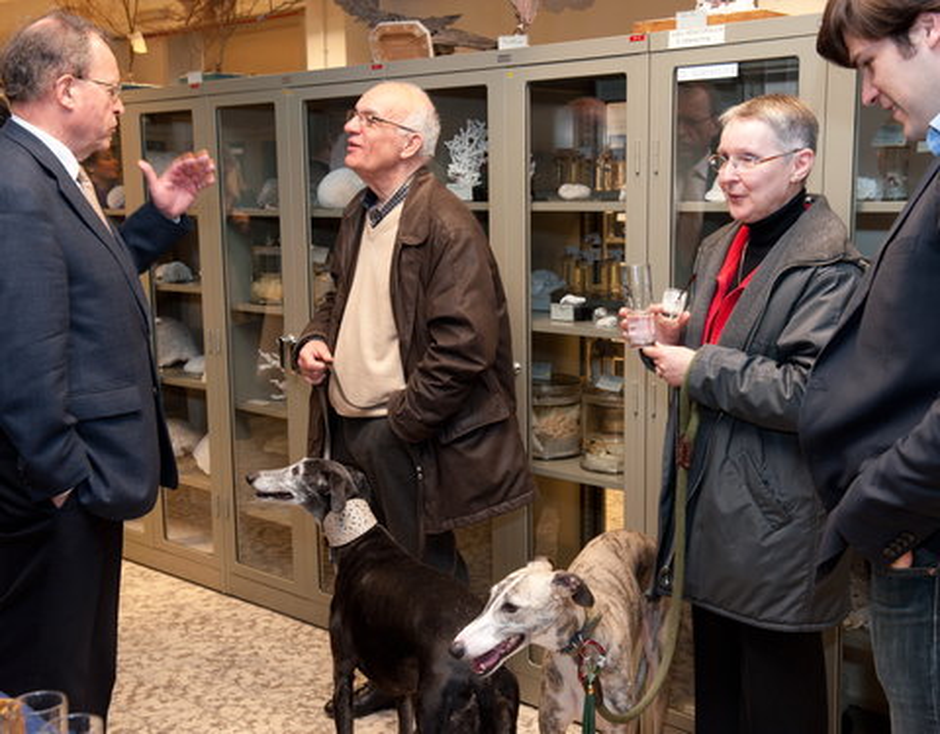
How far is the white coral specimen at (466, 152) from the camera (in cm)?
336.3
